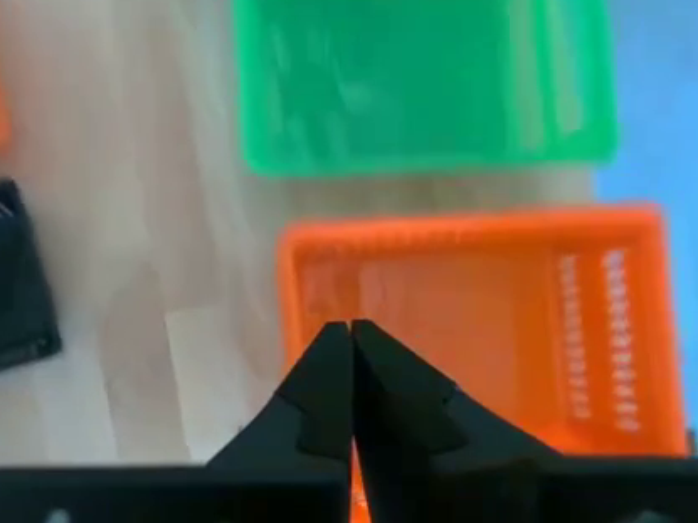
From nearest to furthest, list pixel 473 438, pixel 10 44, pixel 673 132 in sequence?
pixel 473 438 → pixel 10 44 → pixel 673 132

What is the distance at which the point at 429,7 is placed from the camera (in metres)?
0.27

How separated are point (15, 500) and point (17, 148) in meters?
0.40

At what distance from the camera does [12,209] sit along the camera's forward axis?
0.34m

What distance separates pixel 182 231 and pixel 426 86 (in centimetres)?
20.7

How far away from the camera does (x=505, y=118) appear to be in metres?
0.28

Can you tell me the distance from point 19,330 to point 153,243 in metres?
0.11

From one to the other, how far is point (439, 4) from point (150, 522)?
0.935 ft

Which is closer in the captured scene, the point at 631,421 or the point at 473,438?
the point at 473,438

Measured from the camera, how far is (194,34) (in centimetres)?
39.5

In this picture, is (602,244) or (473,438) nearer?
(473,438)

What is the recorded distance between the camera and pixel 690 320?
5.088 feet

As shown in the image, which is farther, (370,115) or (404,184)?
(404,184)

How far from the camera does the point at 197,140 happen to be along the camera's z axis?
1.284 feet

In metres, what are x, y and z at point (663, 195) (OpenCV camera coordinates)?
(0.842, -0.177, 1.543)

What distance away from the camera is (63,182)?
1.200ft

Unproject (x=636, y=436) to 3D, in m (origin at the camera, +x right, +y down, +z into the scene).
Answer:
(0.117, 0.072, 0.234)

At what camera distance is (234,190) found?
1.299ft

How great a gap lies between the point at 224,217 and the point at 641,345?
27.4cm

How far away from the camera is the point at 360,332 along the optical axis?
10.0 cm

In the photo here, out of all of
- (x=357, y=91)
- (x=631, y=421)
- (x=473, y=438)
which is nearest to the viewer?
(x=473, y=438)

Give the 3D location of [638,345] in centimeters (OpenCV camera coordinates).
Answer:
(11.7, 3.4, 23.2)

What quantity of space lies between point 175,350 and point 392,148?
0.22 meters
